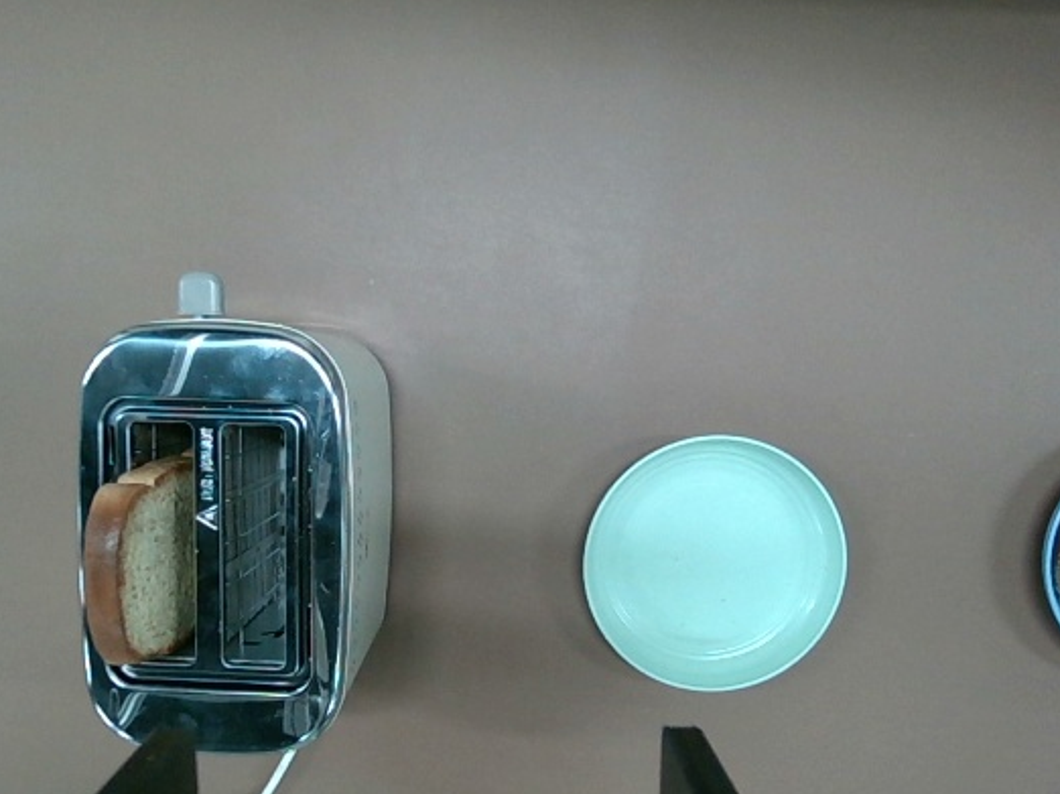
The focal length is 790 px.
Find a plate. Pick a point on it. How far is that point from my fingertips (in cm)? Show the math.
Where the fingertips would meet: pixel (432, 742), depth: about 16.4 cm
Plate: pixel (715, 539), depth: about 60.7 cm
Ahead = object depth - fingertip depth = 60.7 - 16.4 = 44.3 cm
Right of the fingertips: about 19.1 cm
Down from the fingertips: about 1.0 cm
Total distance = sqrt(ahead^2 + right^2 + down^2) = sqrt(44.3^2 + 19.1^2 + 1.0^2) = 48.3 cm
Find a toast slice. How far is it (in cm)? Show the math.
Pixel: (139, 539)
Opposite edges: (139, 468), (139, 660)
Size in pixels = 660 - 468 = 192 px
Real size: about 10.3 cm
Depth = focal length * real size / size in pixels = 790 * 10.3 / 192 = 42.4 cm
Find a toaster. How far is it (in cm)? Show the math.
Pixel: (275, 407)
Opposite edges: (235, 319), (235, 750)
Size in pixels = 750 - 319 = 431 px
Real size: about 24.6 cm
Depth = focal length * real size / size in pixels = 790 * 24.6 / 431 = 45.1 cm
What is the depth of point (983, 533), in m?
0.606
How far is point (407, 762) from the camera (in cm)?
64.1
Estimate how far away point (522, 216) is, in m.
0.591
